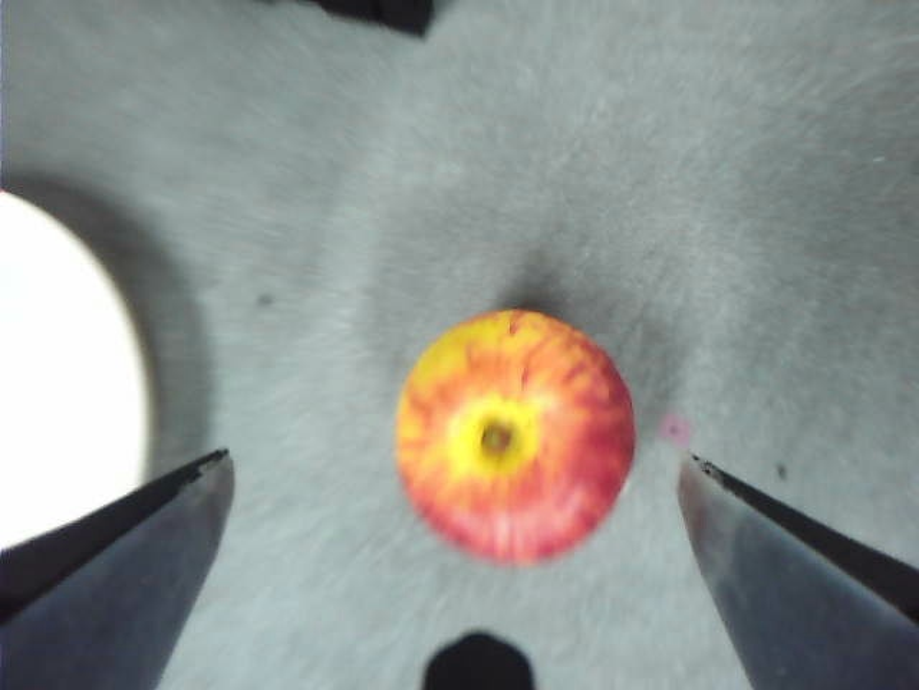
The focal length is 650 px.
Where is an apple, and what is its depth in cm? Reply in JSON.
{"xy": [514, 423], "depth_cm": 17.2}
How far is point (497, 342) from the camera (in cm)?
17.4
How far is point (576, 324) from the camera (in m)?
0.235
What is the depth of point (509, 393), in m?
0.171
